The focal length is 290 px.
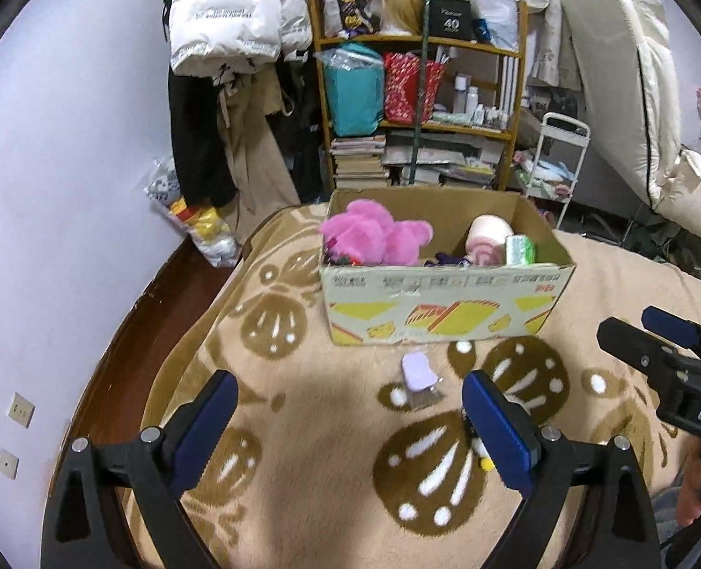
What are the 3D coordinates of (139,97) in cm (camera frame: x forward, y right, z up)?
(63.0, -72.4, 65.3)

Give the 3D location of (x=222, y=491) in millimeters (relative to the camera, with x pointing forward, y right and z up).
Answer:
(204, -123, -197)

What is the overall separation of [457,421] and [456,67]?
123.3 cm

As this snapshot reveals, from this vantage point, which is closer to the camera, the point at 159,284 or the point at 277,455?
the point at 277,455

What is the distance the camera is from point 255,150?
2.869 feet

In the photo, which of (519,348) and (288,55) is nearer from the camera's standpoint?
(519,348)

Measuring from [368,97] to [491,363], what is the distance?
0.854 metres

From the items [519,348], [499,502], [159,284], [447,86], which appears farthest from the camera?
[159,284]

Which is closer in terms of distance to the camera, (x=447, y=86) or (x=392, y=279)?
(x=392, y=279)

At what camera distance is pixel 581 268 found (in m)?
0.367

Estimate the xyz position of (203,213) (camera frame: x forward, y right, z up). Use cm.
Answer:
(90.2, -51.4, 25.4)

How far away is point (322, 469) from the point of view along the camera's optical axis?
0.218 meters

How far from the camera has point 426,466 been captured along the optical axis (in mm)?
211

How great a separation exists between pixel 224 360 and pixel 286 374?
83 mm

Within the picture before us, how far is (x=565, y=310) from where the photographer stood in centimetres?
31.3

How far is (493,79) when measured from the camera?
849 mm

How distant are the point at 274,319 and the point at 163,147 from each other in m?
0.936

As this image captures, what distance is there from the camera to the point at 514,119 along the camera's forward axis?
77.2 centimetres

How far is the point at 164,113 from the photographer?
2.489 feet

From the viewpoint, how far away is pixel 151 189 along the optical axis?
0.749m

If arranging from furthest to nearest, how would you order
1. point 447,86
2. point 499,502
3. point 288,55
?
point 447,86 → point 288,55 → point 499,502

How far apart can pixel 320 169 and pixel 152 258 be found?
0.740 metres

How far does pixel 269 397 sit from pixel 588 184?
65.43 inches
